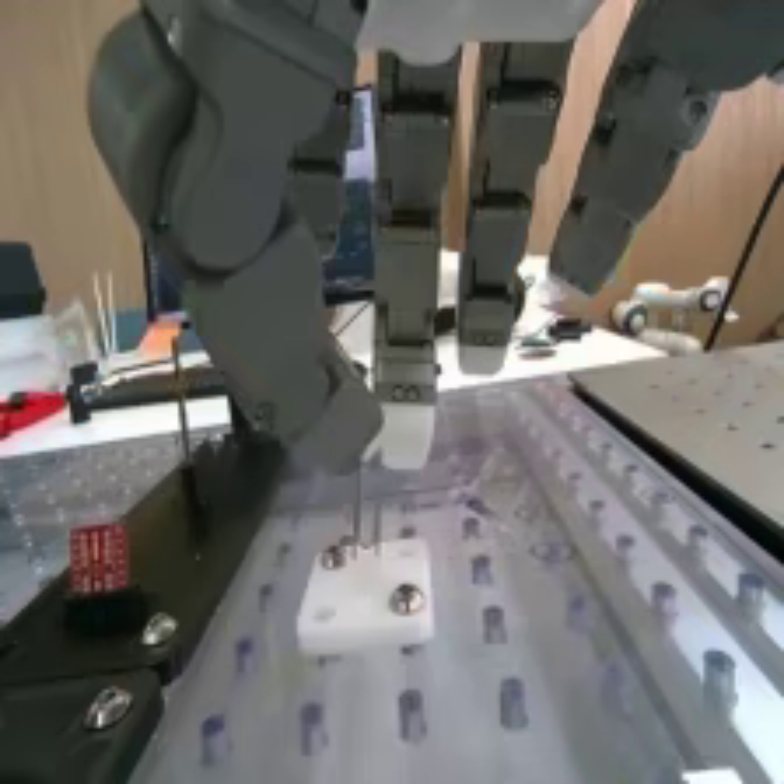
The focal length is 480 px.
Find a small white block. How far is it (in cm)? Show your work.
Position in the image: (348, 607)
Edges: (301, 605), (430, 589)
Size in pixels = √((430 - 301)² + (605 - 589)²) = 130 px
True size ≈ 3.8 cm
Depth = focal length · true size / size in pixels = 480 · 3.8 / 130 = 14.0 cm
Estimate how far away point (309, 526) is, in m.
0.202
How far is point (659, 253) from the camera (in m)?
2.485
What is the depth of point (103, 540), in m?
0.154
